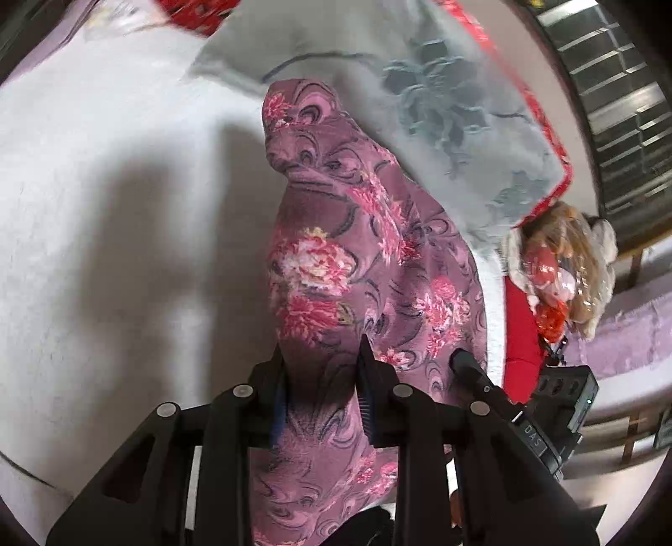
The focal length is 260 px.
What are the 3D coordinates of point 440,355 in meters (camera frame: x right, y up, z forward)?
(0.084, -0.058, 0.168)

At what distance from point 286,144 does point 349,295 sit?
0.264ft

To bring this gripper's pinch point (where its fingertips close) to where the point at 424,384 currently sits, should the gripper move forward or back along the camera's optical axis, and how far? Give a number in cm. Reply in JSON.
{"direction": "forward", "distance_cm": 2.3}

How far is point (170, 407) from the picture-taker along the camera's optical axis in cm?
6.5

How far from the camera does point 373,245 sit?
11.6 cm

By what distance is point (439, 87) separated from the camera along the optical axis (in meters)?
0.250

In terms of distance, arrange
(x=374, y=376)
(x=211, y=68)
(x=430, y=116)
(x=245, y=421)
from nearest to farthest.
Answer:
(x=245, y=421)
(x=374, y=376)
(x=211, y=68)
(x=430, y=116)

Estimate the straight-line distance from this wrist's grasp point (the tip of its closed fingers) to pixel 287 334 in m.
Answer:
0.038

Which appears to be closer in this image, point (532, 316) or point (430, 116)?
point (430, 116)

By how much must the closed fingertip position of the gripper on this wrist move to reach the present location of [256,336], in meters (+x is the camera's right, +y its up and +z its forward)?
(-0.055, -0.014, 0.070)

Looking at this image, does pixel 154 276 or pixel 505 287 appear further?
pixel 505 287

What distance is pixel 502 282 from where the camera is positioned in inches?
22.15

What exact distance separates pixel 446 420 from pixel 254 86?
362 millimetres

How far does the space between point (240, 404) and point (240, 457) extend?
1.9cm

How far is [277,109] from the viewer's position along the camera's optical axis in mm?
120

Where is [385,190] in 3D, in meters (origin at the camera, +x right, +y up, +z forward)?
(0.037, 0.052, 0.149)

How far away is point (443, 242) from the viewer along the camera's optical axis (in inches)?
7.16

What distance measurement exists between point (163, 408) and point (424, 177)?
41.0cm

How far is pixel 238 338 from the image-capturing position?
7.54 inches

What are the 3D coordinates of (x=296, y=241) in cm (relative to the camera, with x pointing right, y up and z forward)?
(-1.1, 1.4, 10.2)

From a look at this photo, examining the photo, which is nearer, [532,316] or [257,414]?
[257,414]

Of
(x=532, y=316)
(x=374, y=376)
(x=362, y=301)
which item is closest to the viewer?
(x=374, y=376)

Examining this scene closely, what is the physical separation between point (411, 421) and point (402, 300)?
9.5 cm

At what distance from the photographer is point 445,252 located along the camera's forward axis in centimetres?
18.2

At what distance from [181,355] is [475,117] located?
446 millimetres

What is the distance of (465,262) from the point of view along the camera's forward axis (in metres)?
0.201

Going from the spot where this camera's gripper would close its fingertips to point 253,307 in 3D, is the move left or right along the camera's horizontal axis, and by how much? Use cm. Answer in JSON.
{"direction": "left", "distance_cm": 5.8}
